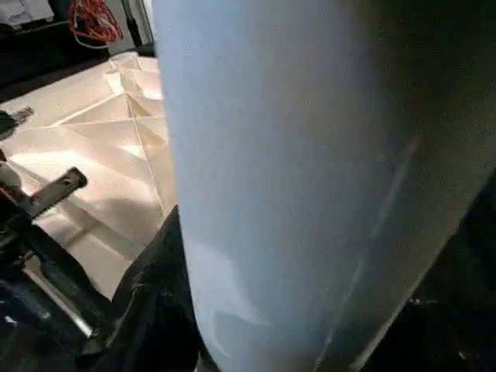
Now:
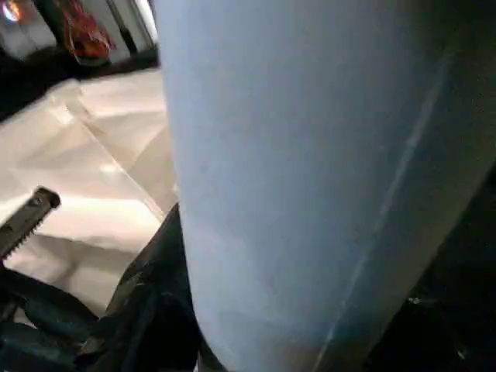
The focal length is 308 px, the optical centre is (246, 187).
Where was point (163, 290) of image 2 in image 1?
on the gripper
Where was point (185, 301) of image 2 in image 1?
on the gripper
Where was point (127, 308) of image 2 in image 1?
on the gripper
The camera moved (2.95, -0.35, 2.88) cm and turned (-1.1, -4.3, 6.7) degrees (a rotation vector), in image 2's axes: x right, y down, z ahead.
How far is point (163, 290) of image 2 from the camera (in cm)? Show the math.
Same point in image 1: it moves with the camera, so can't triangulate
Estimated depth ≈ 7.1 cm
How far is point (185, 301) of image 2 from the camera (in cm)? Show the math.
Same point in image 1: it moves with the camera, so can't triangulate
Estimated depth ≈ 7.3 cm
